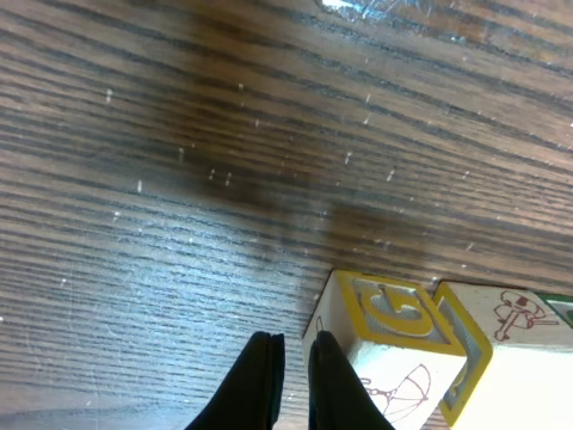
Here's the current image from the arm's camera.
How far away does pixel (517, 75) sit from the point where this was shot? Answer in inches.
Approximately 3.7 inches.
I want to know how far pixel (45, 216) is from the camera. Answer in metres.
I'd say 0.101 metres.
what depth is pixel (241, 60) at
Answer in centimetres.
8.8 centimetres or so.
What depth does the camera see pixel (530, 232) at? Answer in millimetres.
115 millimetres or so.
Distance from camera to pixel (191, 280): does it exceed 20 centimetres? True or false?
false
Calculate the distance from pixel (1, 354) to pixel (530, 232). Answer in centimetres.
Around 16.6 centimetres.
